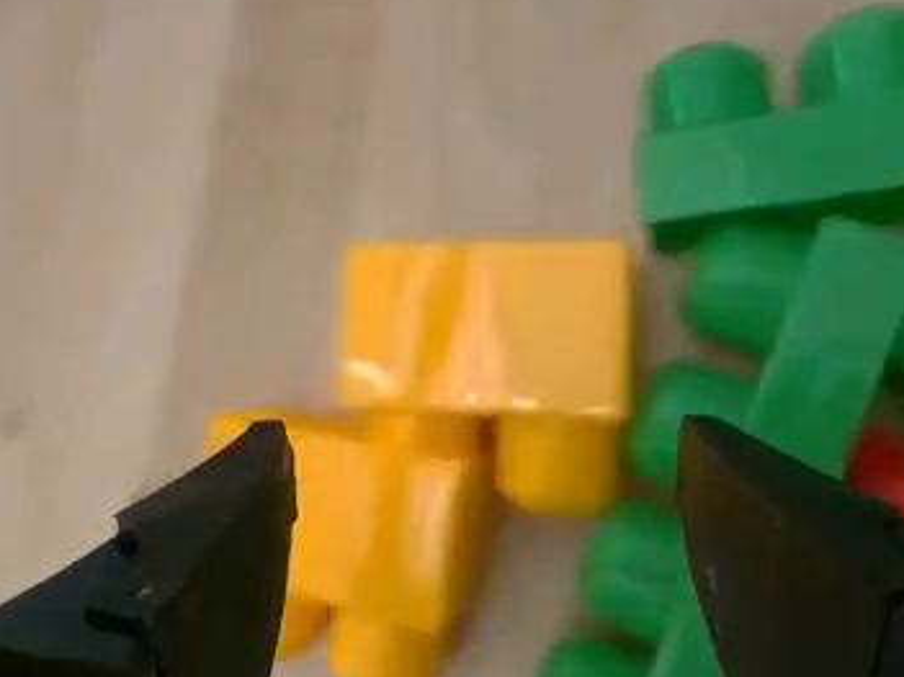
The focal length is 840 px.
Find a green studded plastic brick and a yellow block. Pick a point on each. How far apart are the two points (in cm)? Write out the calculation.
Green studded plastic brick: pixel (864, 266), depth ≈ 14.8 cm
Yellow block: pixel (485, 325), depth ≈ 17.4 cm
Gap in the image plane ≈ 6.5 cm
Depth gap = 17.4 - 14.8 = 2.6 cm
Straight-line distance = √(gap in the image plane² + depth gap²) = √(6.5² + 2.6²) = 7.0 cm
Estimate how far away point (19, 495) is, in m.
0.253
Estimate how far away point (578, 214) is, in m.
0.204
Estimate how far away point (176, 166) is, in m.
0.246
